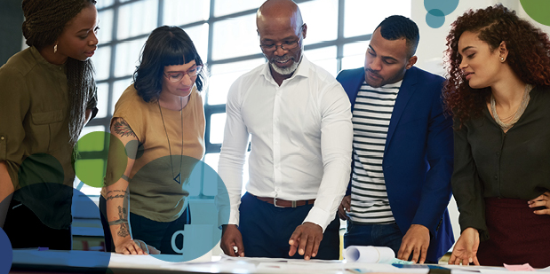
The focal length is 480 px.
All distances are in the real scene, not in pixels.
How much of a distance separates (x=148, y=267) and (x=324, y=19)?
3.56 m

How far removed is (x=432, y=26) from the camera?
3.41 metres

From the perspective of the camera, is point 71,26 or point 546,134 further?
point 71,26

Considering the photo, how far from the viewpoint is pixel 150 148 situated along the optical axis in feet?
5.44

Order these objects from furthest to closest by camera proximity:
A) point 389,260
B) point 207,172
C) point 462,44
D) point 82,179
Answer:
1. point 82,179
2. point 207,172
3. point 462,44
4. point 389,260

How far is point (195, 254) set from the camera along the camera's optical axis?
1.16 metres

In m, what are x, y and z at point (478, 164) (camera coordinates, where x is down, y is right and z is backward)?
(0.08, 0.62, -1.45)

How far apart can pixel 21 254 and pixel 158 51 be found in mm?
790

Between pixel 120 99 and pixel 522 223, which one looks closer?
pixel 522 223

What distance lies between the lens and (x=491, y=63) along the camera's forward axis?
1.47 m

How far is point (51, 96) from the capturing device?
1.69m

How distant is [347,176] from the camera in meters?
1.51

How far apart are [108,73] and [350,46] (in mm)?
2962

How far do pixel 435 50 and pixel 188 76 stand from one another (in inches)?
87.6

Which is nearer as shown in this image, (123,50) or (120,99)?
(120,99)

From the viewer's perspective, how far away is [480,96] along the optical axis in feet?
5.05

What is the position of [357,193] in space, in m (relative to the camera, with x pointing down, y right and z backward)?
(0.20, 0.29, -1.69)

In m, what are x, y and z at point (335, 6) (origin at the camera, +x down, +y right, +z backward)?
(-1.16, 0.54, -4.22)

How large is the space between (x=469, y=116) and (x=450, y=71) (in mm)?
222

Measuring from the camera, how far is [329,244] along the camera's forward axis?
1.59 m

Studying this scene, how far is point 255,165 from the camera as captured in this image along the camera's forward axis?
1.69m

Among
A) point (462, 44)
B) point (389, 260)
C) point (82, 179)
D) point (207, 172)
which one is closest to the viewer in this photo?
point (389, 260)

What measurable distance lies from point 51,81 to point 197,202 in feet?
8.97
